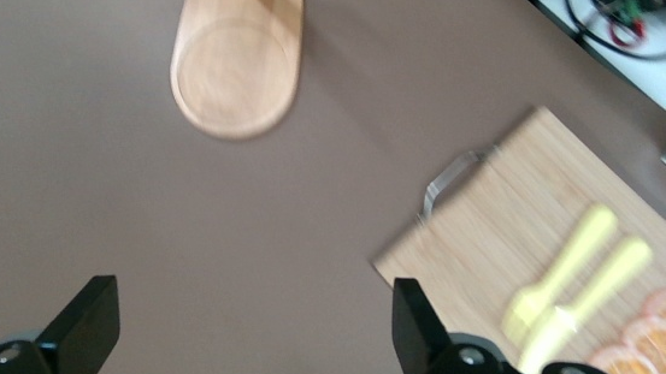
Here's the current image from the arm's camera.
### Estimate the gripper-frame move that brings the fingertips to the wooden mug tree at (239, 37). Roughly is fine.
Left 40 mm, up 130 mm, forward 361 mm.

### how far is the hand from the cutting board at (490, 242) at the finger tips
Roughly is fine.
359 mm.

